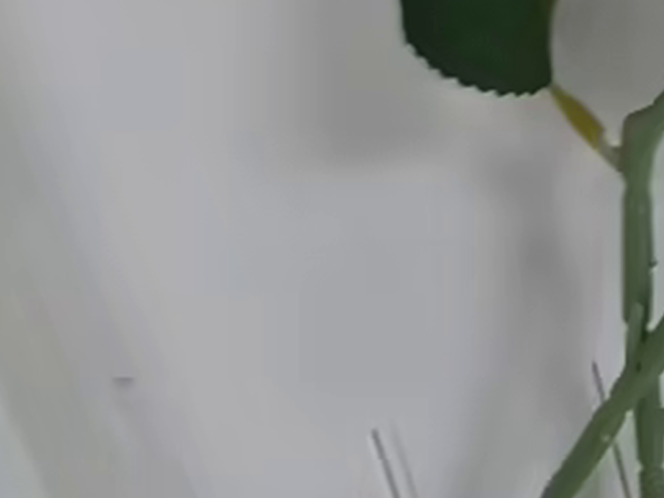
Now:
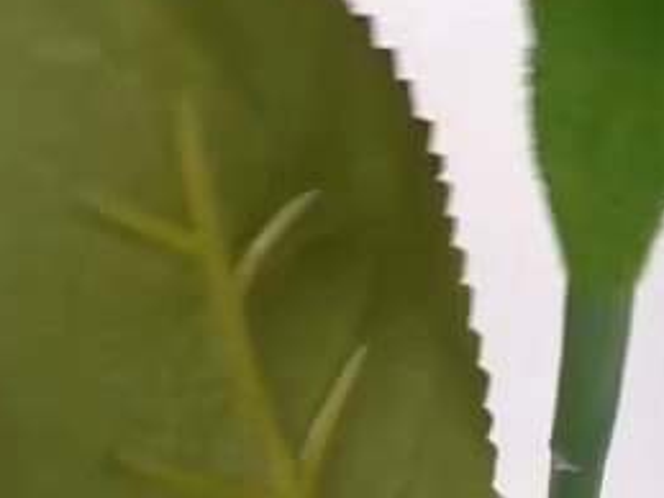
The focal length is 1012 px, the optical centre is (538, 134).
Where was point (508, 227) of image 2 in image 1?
out of view
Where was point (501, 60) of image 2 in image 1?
out of view
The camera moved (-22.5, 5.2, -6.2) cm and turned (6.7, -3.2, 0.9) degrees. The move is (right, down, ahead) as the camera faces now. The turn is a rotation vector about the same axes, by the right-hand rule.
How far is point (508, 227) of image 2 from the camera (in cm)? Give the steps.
Match in image 1: out of view, so can't triangulate
Depth ≈ 25.5 cm
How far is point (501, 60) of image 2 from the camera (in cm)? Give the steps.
Match in image 1: out of view, so can't triangulate
Depth ≈ 25.0 cm
